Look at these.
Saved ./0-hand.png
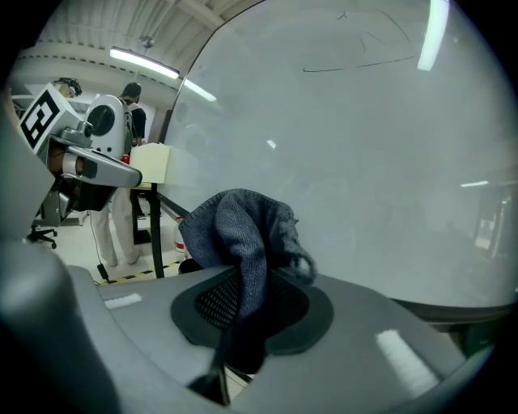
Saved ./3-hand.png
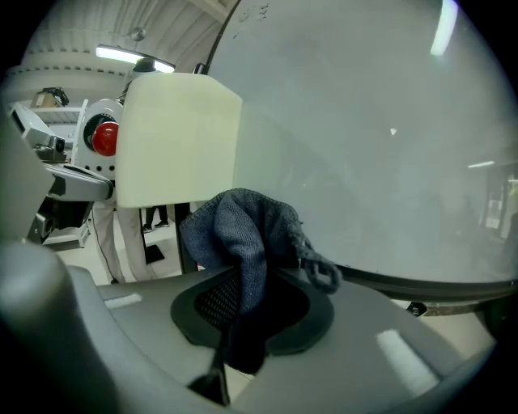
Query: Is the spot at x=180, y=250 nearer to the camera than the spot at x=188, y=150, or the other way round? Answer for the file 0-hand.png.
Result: From the camera's viewpoint, the closer of the spot at x=188, y=150 and the spot at x=180, y=250 is the spot at x=188, y=150.
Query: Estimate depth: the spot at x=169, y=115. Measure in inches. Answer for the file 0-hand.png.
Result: Looking through the camera, the spot at x=169, y=115 is about 12.6 inches away.
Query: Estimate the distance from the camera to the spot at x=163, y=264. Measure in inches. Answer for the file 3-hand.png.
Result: The camera sees the spot at x=163, y=264 at a depth of 35.0 inches.
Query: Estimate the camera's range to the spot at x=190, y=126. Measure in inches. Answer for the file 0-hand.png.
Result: By my estimate, the spot at x=190, y=126 is 9.3 inches from the camera.
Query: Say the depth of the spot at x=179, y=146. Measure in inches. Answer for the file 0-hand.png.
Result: By my estimate, the spot at x=179, y=146 is 10.2 inches from the camera.
